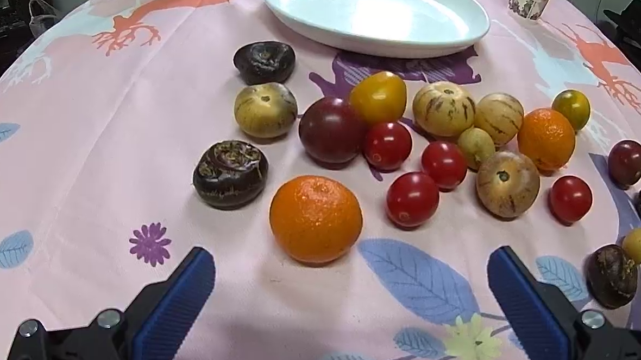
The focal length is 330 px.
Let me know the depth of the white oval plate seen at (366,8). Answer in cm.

roughly 36.7cm

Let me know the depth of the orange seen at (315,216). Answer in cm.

roughly 14.7cm

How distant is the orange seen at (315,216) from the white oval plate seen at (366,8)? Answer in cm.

roughly 29.9cm

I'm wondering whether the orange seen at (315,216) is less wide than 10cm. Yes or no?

yes

